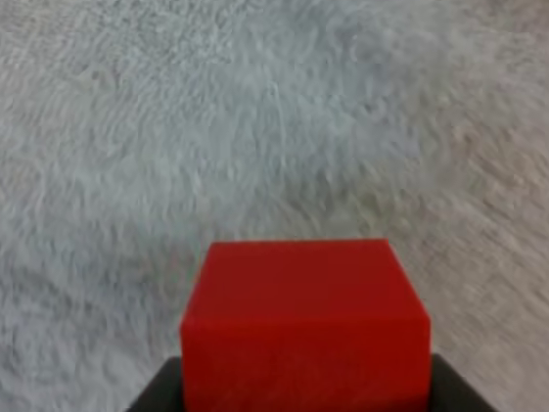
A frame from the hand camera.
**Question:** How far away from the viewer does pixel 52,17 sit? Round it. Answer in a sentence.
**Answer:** The z-distance from the camera to pixel 52,17 is 16 centimeters.

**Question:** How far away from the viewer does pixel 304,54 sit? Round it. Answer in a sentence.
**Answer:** The z-distance from the camera to pixel 304,54 is 16 centimeters.

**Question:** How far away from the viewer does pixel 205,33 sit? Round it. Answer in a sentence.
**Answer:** The z-distance from the camera to pixel 205,33 is 16 centimeters.

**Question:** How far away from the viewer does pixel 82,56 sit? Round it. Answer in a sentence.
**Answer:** The z-distance from the camera to pixel 82,56 is 16 centimeters.

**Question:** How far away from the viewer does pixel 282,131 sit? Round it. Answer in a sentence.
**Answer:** The z-distance from the camera to pixel 282,131 is 16 centimeters.

